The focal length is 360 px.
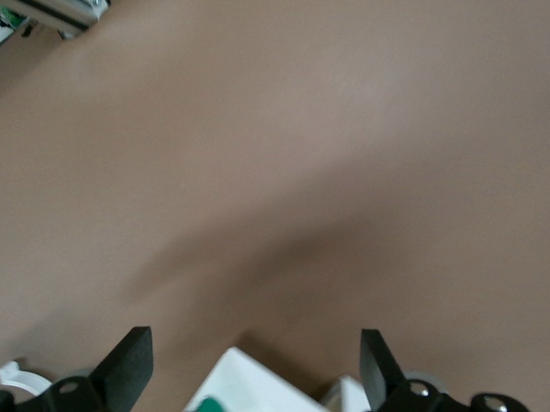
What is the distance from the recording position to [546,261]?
41.3cm

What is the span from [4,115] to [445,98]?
0.577 m

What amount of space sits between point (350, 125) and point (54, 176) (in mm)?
409

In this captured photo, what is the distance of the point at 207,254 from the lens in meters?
0.483

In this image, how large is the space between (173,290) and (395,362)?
0.429 m

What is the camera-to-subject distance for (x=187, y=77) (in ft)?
1.459

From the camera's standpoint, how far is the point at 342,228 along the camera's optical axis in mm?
447

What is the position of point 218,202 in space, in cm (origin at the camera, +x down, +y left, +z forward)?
(-0.5, 7.4, 46.8)

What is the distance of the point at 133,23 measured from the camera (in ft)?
1.455

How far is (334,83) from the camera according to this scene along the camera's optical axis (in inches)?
16.43

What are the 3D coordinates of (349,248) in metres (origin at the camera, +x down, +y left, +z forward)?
(0.054, -0.095, 0.450)

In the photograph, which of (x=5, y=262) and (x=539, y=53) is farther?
(x=5, y=262)

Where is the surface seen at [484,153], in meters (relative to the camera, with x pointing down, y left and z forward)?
(-0.061, -0.242, 0.403)

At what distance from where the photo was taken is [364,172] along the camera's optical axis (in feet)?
1.411

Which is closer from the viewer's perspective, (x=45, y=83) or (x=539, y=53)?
(x=539, y=53)

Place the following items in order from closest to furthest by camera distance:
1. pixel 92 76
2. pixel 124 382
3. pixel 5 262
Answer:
pixel 124 382, pixel 92 76, pixel 5 262

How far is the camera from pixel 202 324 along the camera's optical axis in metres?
0.505

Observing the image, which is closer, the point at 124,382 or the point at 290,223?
the point at 124,382

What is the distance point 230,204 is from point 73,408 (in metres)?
0.372

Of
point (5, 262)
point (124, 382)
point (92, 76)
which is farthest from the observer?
point (5, 262)

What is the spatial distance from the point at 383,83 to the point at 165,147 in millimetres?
282

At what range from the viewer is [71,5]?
0.403 metres

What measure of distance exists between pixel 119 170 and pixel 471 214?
453 millimetres
